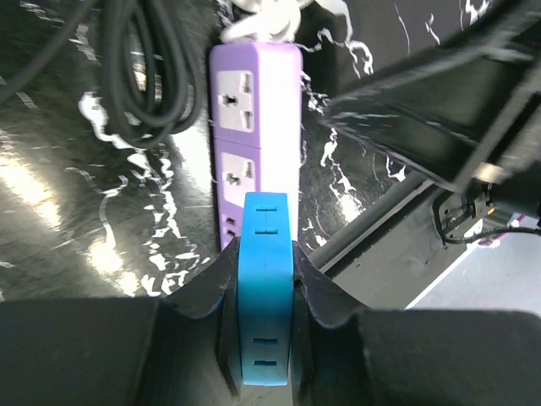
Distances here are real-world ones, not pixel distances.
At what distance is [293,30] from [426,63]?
0.08 metres

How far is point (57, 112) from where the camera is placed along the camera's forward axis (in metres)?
0.18

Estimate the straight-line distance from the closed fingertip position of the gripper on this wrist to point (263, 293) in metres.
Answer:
0.05

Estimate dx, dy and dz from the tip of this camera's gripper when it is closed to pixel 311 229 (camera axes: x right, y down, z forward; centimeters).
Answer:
(3.8, 0.2, 14.7)

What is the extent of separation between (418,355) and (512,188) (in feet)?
1.35

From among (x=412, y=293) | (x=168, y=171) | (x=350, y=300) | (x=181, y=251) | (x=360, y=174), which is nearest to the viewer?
(x=350, y=300)

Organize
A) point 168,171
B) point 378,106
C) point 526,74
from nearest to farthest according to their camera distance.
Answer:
point 526,74, point 378,106, point 168,171

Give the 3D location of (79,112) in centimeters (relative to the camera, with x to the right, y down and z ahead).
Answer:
(-11.0, -5.4, 18.8)

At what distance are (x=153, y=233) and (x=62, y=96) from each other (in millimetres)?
101

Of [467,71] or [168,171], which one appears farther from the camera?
[168,171]

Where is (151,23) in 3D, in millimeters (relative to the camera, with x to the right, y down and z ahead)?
(-68, -103, 185)

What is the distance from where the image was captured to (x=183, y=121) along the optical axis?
20.3 cm

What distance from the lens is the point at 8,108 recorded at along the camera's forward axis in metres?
0.17

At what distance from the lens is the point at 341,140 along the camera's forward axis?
0.28m

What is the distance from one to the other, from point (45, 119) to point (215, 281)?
157 millimetres

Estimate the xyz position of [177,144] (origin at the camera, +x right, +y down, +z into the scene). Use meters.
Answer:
(-0.063, -0.041, 0.219)

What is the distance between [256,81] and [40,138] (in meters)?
0.12

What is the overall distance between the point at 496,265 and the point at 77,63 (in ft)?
1.80

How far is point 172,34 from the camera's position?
17.2 centimetres

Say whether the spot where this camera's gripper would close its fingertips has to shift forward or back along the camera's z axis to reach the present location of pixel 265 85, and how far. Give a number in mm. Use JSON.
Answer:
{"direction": "forward", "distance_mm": 37}

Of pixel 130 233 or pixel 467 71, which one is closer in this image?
pixel 467 71

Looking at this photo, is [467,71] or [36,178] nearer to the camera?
[467,71]

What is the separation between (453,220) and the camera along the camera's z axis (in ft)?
1.24

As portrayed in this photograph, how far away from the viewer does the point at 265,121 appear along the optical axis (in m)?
0.19

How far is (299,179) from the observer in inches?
10.74

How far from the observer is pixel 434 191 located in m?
0.36

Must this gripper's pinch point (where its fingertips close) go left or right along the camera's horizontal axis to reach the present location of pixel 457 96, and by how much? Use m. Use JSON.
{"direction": "right", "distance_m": 0.088}
